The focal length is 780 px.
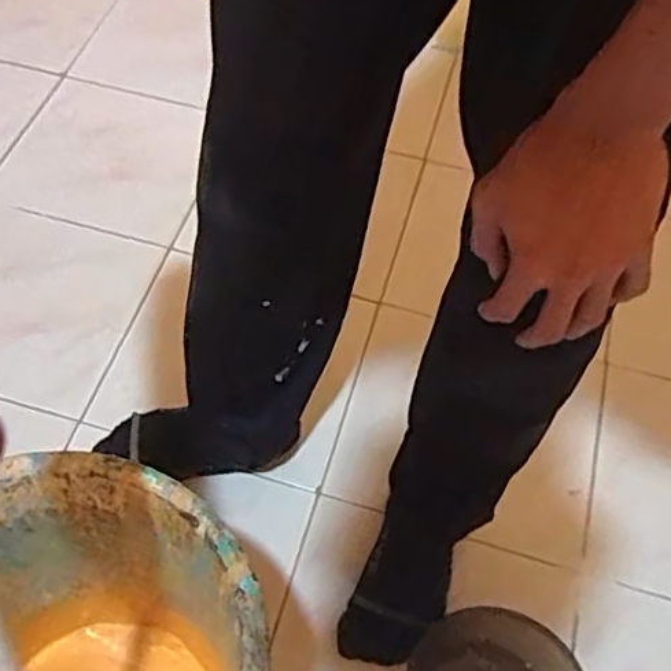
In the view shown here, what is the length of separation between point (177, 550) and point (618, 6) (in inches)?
18.16

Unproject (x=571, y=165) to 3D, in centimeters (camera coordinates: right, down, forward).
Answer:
(12.4, -8.8, 44.3)

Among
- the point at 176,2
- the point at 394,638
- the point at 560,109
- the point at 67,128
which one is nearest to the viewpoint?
the point at 560,109

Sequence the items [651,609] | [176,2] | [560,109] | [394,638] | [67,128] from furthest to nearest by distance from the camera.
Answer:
[176,2]
[67,128]
[651,609]
[394,638]
[560,109]

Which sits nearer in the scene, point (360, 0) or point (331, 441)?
point (360, 0)

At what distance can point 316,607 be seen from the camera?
80.3 centimetres

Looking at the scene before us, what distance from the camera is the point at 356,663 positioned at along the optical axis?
0.764 metres

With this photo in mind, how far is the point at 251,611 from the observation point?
48.1cm

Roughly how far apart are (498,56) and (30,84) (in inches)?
37.35

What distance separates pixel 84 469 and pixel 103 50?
102.8cm

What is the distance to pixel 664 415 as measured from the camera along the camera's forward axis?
3.347 feet

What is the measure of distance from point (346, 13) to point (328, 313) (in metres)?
0.321

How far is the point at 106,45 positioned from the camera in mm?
1363

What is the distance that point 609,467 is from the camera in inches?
37.49

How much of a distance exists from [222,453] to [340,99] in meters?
0.374

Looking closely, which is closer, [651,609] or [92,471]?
[92,471]

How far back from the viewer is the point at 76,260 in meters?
1.060

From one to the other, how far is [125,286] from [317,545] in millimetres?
447

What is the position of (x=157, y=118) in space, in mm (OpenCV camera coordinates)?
(-290, -344, 1279)

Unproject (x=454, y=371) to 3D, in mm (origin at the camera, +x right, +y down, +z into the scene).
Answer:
(102, 33, 692)

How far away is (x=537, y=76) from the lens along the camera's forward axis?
0.536 meters

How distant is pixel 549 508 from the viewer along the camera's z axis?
92.1 cm

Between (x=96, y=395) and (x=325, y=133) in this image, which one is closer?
(x=325, y=133)
